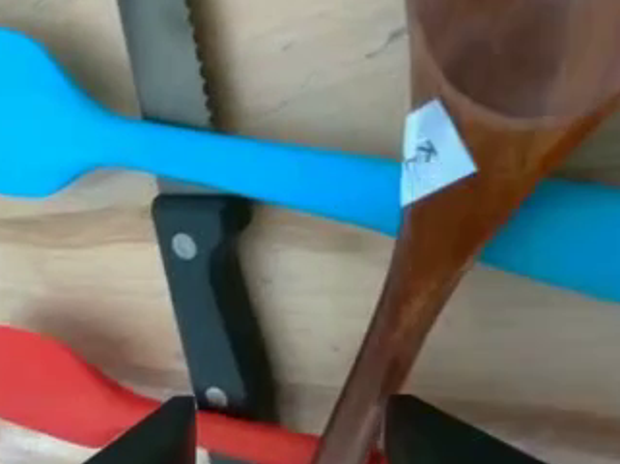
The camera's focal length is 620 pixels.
**Are your fingers closer to the red spatula located at (74, 397) or the black-handled knife located at (211, 350)? Tell me briefly.**
The black-handled knife — that one's closer.

**The blue spatula located at (190, 145): still ahead of the fingertips after they advance 3 inches in the direction they face?**
no

**To aim at the blue spatula located at (190, 145), must I shift up or down in what my camera sees? Tell me briefly.**
Up, in the camera frame.

**Shift the hand to face the brown spoon located at (420, 252): how much over and up or down (inches)? Tell me briefly.**
Adjust 0.7 inches right and 1.2 inches up.

**What left-right shift would put the TCP in line with the blue spatula located at (190, 145) (inches)? Tell me briefly.**
Maybe 0.7 inches left.

